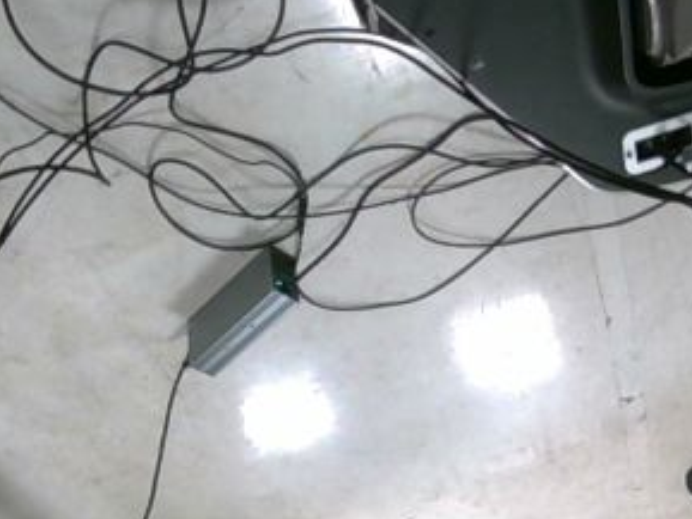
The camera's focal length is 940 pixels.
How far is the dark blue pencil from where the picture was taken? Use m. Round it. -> Can't see any dark blue pencil.
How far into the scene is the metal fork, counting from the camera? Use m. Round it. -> Not in the image.
Could you estimate how far the surface at 501,345 is from the camera? Use m. Round it. -> Roughly 1.7 m.
how far the surface at 178,185 from the small grey box near 240,312
Use m. Round it. -> Roughly 0.2 m.
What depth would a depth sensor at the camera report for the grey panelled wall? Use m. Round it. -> Grey panelled wall not found.
